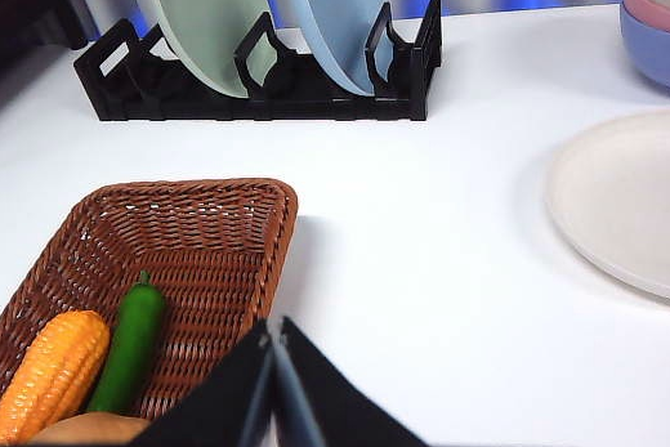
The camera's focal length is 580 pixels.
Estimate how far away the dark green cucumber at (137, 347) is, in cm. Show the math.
Physical size: about 3.3 cm
Edges: (111, 339), (156, 354)
Apparent size = sqrt((156 - 111)^2 + (354 - 339)^2) = 47 px
Distance from the camera = focal length * physical size / apparent size = 580 * 3.3 / 47 = 40.7 cm
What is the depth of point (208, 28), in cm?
65.1
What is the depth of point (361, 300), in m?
0.44
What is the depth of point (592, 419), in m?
0.34
